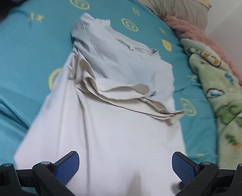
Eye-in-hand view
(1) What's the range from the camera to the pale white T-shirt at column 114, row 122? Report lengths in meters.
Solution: 0.280 m
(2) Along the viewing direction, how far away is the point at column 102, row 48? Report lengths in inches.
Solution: 13.2 in
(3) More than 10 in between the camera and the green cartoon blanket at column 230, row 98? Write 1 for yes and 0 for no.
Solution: 1
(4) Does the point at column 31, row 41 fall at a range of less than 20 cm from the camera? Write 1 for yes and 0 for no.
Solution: 0
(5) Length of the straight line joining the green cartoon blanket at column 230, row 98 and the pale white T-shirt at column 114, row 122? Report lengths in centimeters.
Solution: 54.4 cm
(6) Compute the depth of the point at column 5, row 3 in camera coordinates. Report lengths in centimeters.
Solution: 85.3 cm
